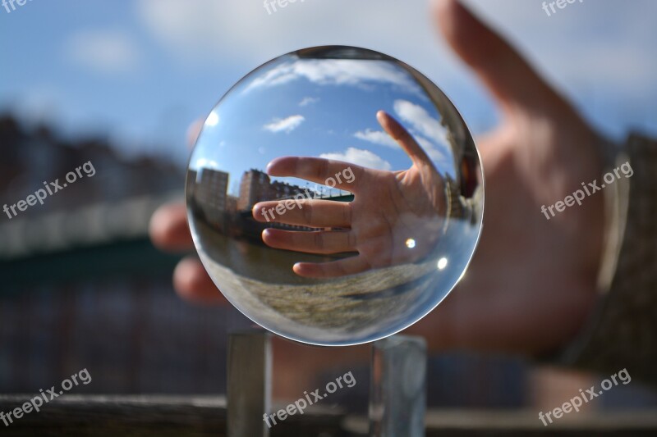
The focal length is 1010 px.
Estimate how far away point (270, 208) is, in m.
0.266
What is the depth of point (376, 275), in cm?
27.4
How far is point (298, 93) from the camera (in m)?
0.268
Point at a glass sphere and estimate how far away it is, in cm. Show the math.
Position in the image: (334, 196)
Endpoints: (310, 48), (359, 341)
Apparent size = sqrt((359 - 310)^2 + (341 - 48)^2) = 297 px
Actual size: about 8.0 cm
Depth = focal length * actual size / apparent size = 1010 * 8.0 / 297 = 27.2 cm
